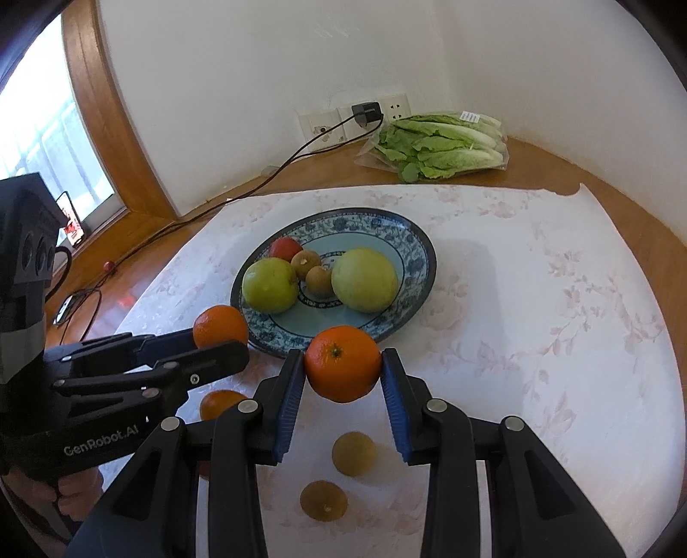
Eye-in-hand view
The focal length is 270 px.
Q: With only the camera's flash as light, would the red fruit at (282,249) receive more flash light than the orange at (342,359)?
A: no
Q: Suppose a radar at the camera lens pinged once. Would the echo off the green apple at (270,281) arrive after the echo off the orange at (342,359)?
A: yes
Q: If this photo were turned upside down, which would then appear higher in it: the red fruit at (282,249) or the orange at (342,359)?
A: the orange
